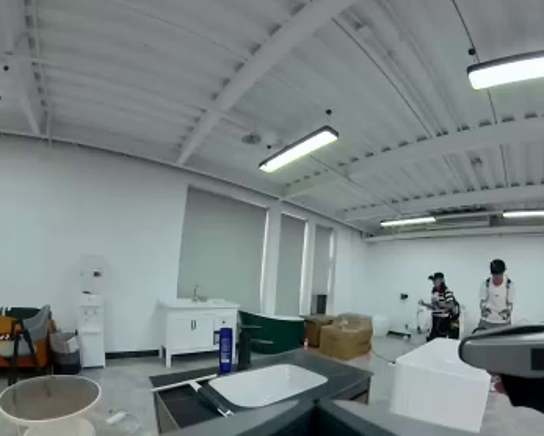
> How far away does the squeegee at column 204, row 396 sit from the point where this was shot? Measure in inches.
22.7 in
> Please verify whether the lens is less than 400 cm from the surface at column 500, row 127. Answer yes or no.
Yes
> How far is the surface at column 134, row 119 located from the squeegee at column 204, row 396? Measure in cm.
306.5 cm
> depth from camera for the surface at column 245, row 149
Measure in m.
3.346 m
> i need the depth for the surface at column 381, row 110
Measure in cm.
221.6 cm
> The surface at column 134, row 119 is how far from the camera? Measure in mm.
2710 mm
